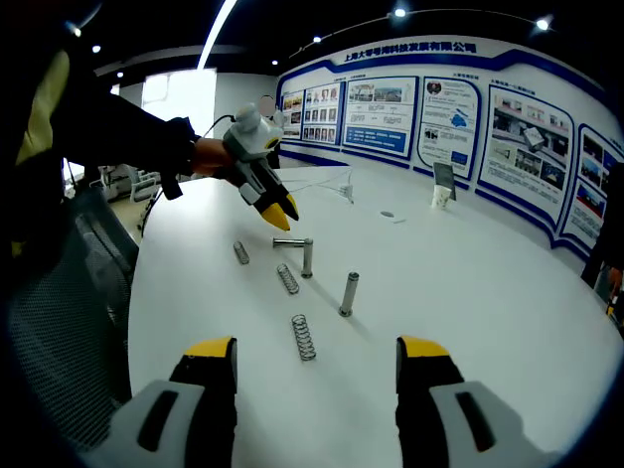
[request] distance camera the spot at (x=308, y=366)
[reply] 16.9 cm
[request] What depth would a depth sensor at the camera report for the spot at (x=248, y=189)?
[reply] 28.1 cm
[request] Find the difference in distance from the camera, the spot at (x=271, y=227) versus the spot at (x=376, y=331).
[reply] 22.0 cm
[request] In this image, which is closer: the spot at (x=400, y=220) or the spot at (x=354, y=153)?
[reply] The spot at (x=400, y=220)
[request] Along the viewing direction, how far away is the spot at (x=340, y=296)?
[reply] 26.1 cm
